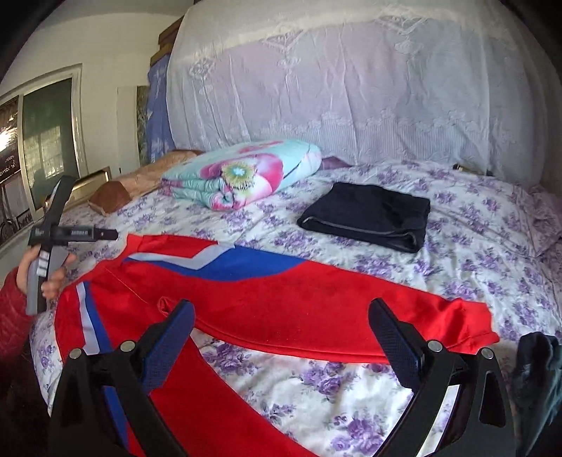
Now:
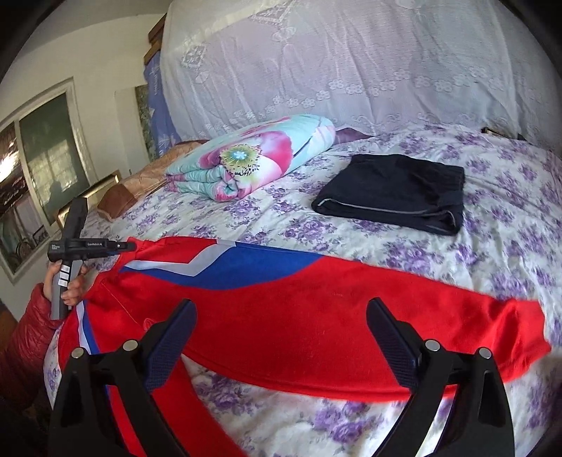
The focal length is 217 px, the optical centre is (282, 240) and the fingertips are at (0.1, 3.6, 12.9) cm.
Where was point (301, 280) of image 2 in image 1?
[289, 277]
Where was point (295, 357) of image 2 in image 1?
[286, 330]
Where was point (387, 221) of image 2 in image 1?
[359, 239]
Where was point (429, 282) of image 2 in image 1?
[390, 284]
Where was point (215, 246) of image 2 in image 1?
[216, 246]
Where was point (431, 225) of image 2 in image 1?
[395, 244]
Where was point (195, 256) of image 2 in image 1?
[198, 253]
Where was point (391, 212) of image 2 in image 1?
[363, 231]
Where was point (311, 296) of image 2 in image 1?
[297, 289]
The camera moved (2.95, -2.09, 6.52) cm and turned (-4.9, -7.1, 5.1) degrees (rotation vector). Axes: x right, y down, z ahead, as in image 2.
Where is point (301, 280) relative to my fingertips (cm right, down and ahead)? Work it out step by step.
Same point in image 1: (289, 277)
Lens distortion: small
Without the rotation = (289, 277) rotated by (4.9, 7.1, -5.1) degrees = (318, 257)
Shift in y = 257 - 280 = -23 px
Pixels from centre = 257 - 240 = 17 px
Depth = (focal length * move down - pixels from centre * move ahead) / shift = (217 * (-2.09) - 17 * 6.52) / (-23) = (-453.53 - 110.84) / (-23) = -564.37 / (-23) = 24.5 cm
Right of the camera = (x - centre x) * depth / focal length = (301 - 282) * 24.5 / 217 = 2.1 cm
Down from the camera = (y - centre y) * depth / focal length = (280 - 240) * 24.5 / 217 = 4.5 cm
Offset = (right, down, depth) - fingertips = (2.1, 4.5, 24.5) - (0.1, 3.6, 12.9) = (2.0, 0.9, 11.6) cm
If I closed now, would that point be between the fingertips? no
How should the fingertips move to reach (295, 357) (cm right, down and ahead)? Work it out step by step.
Same point in image 1: (286, 330)
Lens distortion: too large to triangulate
Depth by eye ~ 16.1 cm
Right of the camera ~ 1.1 cm
Down from the camera ~ 9.7 cm
Offset = (right, down, depth) - fingertips = (1.1, 9.7, 16.1) - (0.1, 3.6, 12.9) = (1.0, 6.1, 3.2) cm
If I closed now, would that point be between the fingertips? no
